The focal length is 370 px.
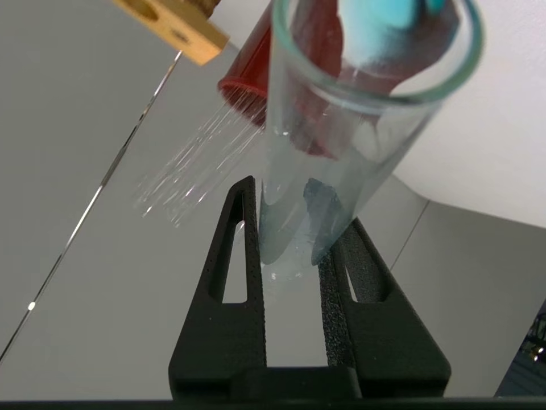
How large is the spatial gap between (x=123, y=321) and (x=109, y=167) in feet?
0.580

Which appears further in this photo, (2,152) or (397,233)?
(397,233)

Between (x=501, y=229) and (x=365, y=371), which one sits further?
(x=501, y=229)

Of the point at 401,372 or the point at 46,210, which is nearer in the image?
the point at 401,372

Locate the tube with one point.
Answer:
(338, 143)

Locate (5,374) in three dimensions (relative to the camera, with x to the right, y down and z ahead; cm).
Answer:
(-28.4, 18.0, 37.4)

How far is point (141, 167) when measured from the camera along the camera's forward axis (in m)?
0.380

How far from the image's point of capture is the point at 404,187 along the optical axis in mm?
541

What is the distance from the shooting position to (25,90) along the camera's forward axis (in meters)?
0.323

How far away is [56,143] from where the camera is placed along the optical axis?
0.343 m

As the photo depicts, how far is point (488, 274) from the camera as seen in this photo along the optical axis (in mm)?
675

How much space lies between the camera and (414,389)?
68 mm

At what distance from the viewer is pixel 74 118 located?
0.344 metres

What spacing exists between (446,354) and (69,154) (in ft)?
2.252

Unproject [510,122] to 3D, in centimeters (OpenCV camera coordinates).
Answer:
(16.6, -5.8, 26.3)

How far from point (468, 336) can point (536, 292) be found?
7.43 inches

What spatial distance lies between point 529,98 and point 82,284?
0.421m

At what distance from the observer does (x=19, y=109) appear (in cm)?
32.5
